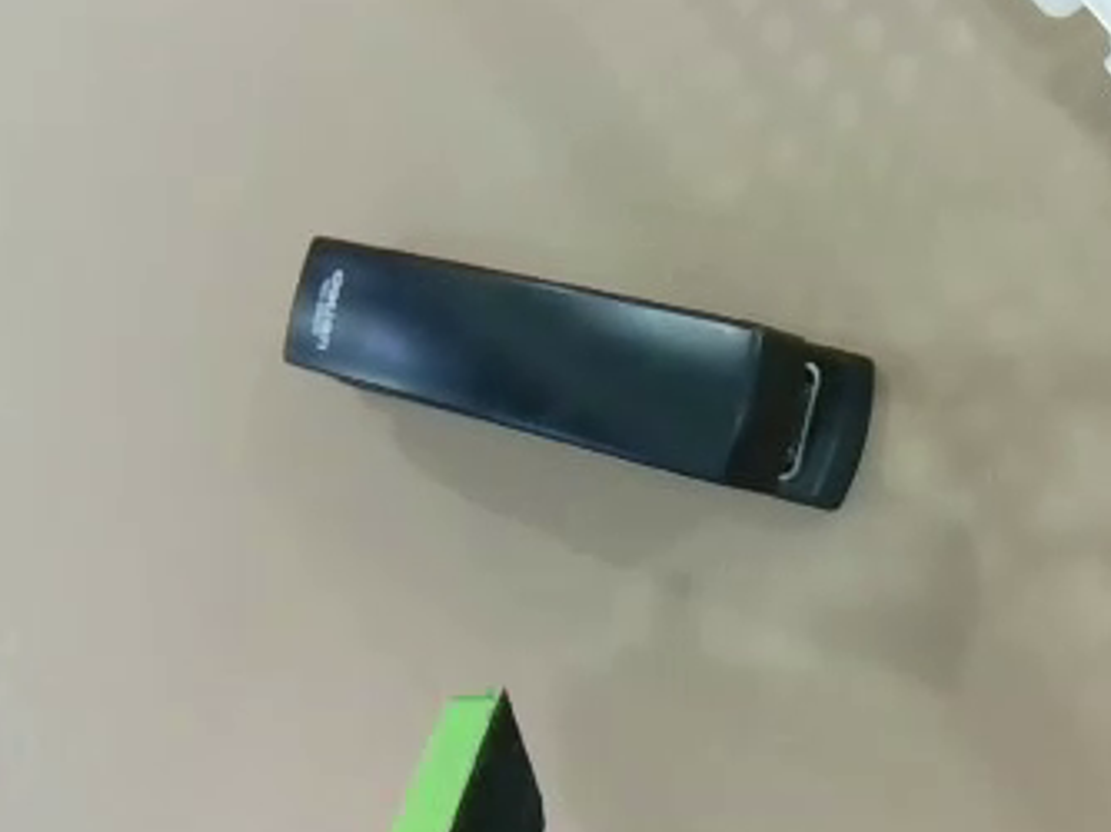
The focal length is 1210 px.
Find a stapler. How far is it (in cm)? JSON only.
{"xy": [577, 374], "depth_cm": 20.8}
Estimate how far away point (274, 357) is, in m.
0.284
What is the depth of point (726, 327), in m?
0.197
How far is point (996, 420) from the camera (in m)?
0.243
